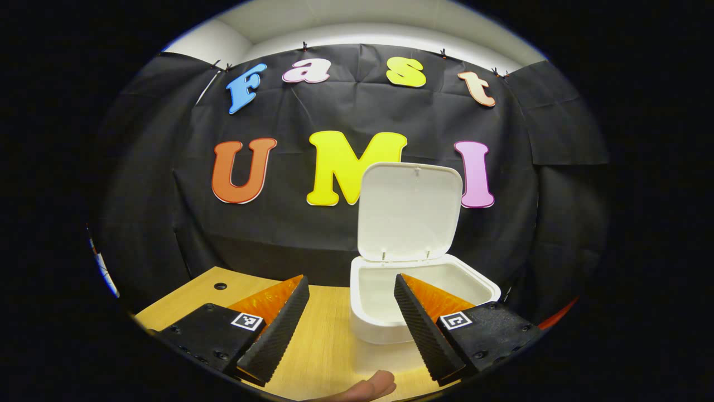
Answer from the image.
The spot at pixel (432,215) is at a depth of 29.9 cm.
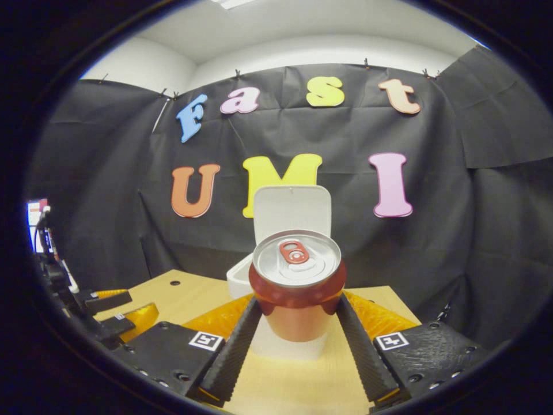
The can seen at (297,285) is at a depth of 8.9 cm.
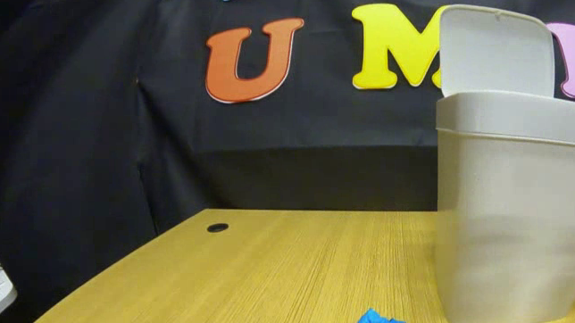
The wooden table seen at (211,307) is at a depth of 33.4 cm.
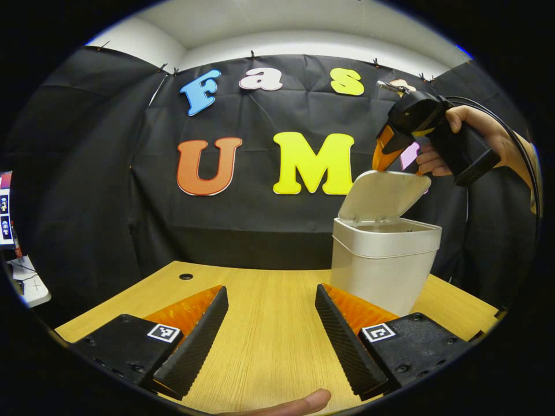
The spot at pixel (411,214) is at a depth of 67.5 cm.
